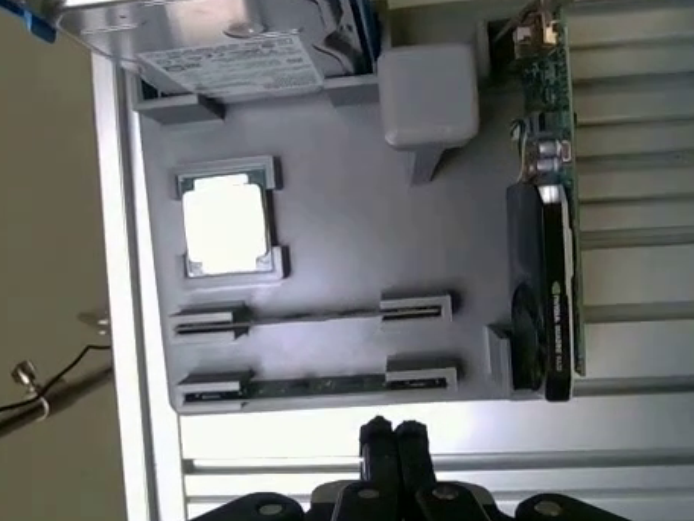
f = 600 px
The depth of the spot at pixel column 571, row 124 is 23 cm.
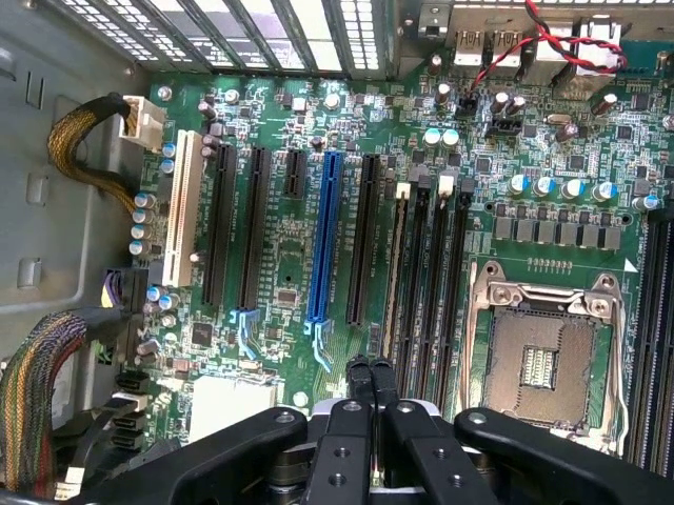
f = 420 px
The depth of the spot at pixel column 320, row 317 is 22 cm.
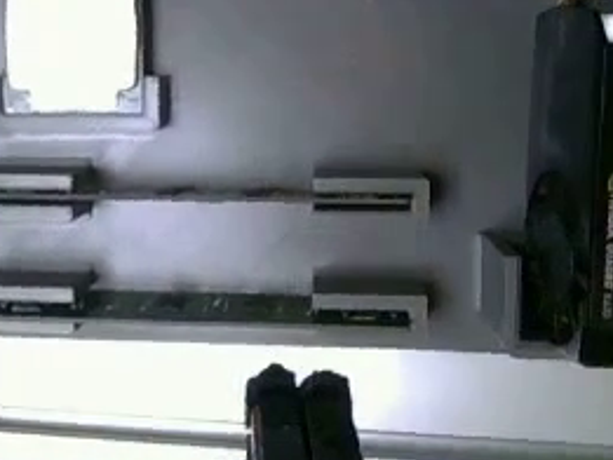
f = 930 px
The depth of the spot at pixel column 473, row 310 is 31 cm.
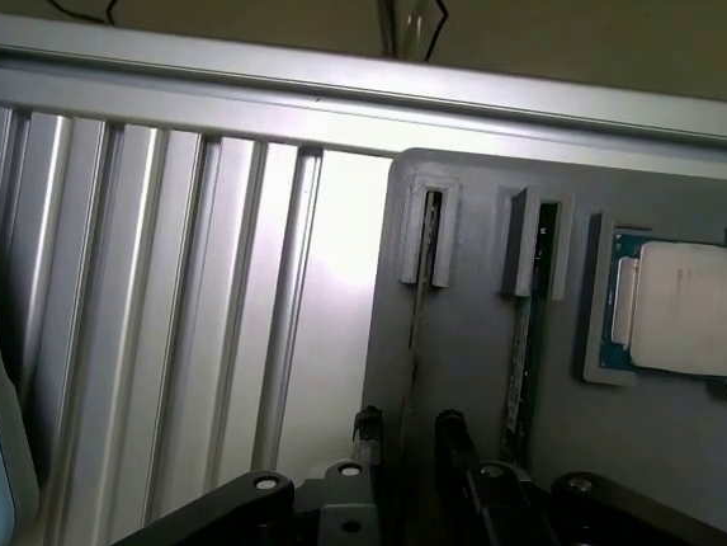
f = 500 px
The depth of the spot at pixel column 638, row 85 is 102 cm.
